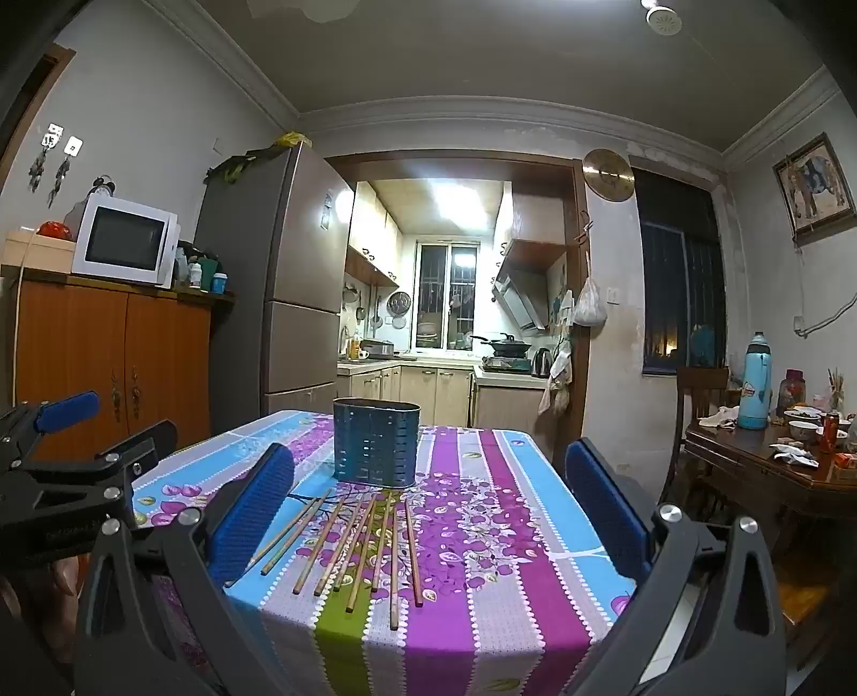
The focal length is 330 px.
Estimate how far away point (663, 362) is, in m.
1.620
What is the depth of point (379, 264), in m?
3.004
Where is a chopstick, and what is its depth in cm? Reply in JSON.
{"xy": [358, 579], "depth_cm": 27.9}
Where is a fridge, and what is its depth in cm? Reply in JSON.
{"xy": [275, 228], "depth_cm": 111.4}
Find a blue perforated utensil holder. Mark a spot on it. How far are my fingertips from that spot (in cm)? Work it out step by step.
Where the fingertips would meet: pixel (432, 445), depth ≈ 12.9 cm
Blue perforated utensil holder: pixel (376, 433), depth ≈ 52.5 cm
Ahead = object depth - fingertip depth = 52.5 - 12.9 = 39.6 cm
Right of the fingertips ≈ -8.9 cm
Down from the fingertips ≈ 9.4 cm
Total distance = √(ahead² + right² + down²) = √(39.6² + (-8.9)² + 9.4²) = 41.7 cm
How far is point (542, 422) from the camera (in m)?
1.913
